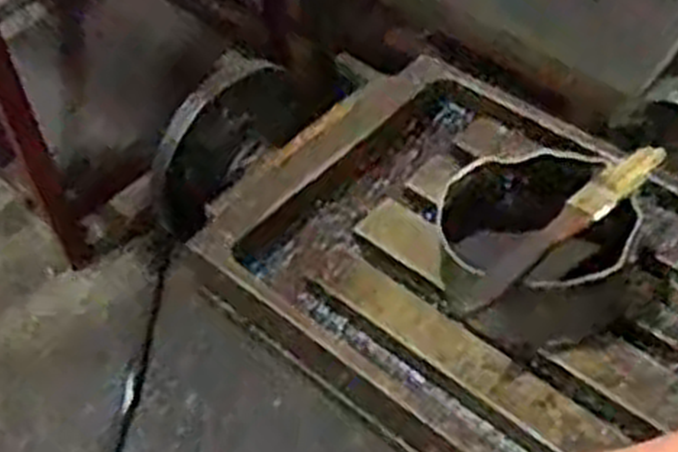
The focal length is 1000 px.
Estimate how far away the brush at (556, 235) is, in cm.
54.4
